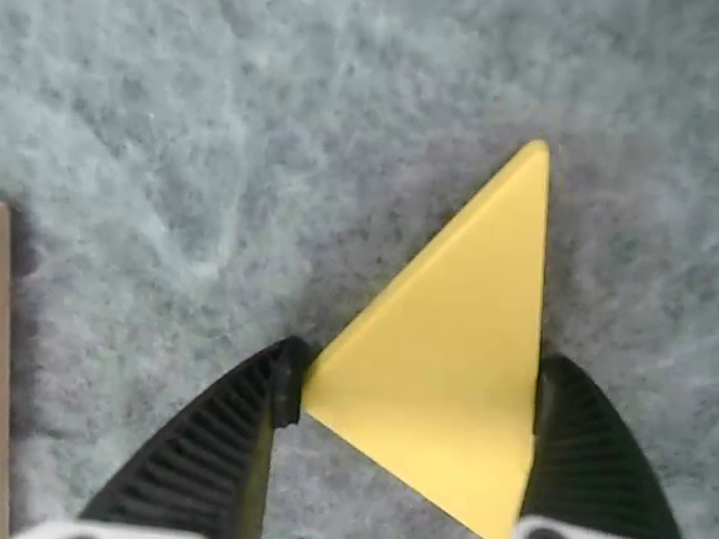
1. How far away does the surface at (185, 118) sit from the point where this was shot? Spell it out.
Ninety-eight millimetres
2. Can you see whether the surface at (672, 71) or the surface at (308, 468) is farther from the camera?
The surface at (308, 468)
3. From this vantage point, how far off is the surface at (526, 369)? Spell it out.
One hundred six millimetres
4. What is the distance between the camera and the yellow triangle near (451, 346)? Spell it out.
One hundred four millimetres
